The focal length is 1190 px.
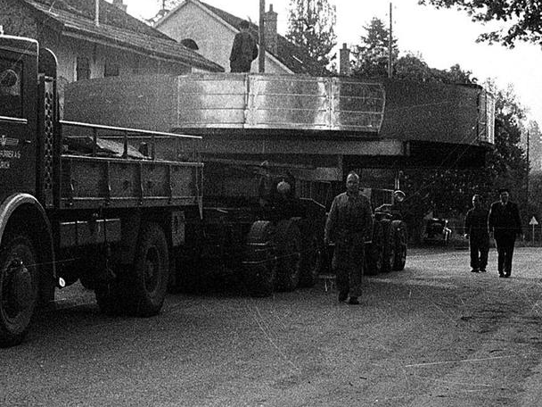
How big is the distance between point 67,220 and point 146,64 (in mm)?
29282

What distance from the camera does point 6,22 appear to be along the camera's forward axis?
32986 mm

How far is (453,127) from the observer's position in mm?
25939

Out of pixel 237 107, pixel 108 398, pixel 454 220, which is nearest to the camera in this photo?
pixel 108 398

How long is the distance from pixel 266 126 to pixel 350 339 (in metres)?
10.6

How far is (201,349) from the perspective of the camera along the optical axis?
1104cm

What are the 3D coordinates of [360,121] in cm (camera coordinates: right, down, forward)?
(173, -158, 2303)

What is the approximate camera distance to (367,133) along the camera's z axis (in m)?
23.2

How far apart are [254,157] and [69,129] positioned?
35.7ft

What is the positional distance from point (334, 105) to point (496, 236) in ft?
13.8

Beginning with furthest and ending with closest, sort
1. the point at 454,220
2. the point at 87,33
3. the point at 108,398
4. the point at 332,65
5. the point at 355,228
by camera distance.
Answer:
the point at 332,65 > the point at 454,220 > the point at 87,33 > the point at 355,228 > the point at 108,398

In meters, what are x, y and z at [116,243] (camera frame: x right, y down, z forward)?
(-1.68, 0.43, 12.88)

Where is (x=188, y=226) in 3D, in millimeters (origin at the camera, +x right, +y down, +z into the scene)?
(-1123, 310, 16178)

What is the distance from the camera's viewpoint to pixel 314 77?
72.9ft

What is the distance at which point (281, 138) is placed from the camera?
22983 millimetres

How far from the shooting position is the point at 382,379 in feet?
31.2

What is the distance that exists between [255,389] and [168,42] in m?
36.9

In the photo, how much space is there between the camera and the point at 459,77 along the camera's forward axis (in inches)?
2665

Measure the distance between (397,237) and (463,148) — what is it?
2982 millimetres

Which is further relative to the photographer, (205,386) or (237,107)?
(237,107)

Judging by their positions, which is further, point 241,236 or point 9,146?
point 241,236

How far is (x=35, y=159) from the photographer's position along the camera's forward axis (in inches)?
436

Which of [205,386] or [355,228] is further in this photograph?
[355,228]
